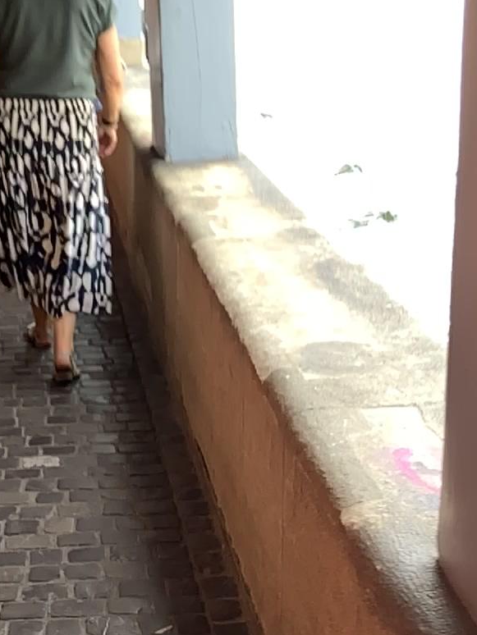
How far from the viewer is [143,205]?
192 inches

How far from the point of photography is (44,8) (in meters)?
4.42

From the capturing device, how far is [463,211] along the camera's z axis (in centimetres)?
154

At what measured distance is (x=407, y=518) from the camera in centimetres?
195

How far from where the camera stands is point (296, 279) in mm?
3361
